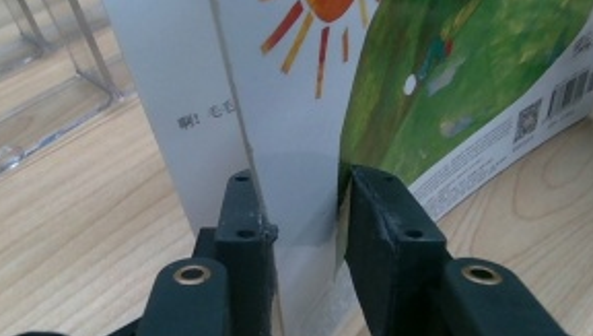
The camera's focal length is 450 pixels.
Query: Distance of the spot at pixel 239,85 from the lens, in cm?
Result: About 6.8 centimeters from the camera.
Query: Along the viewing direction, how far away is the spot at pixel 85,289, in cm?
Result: Roughly 16.1 centimeters from the viewpoint.
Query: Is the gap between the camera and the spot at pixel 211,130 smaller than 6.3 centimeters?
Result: no
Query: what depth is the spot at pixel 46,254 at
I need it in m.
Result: Close to 0.174 meters.
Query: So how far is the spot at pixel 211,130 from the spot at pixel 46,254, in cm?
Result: approx 11.4 centimeters
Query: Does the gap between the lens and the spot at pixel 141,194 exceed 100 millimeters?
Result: yes
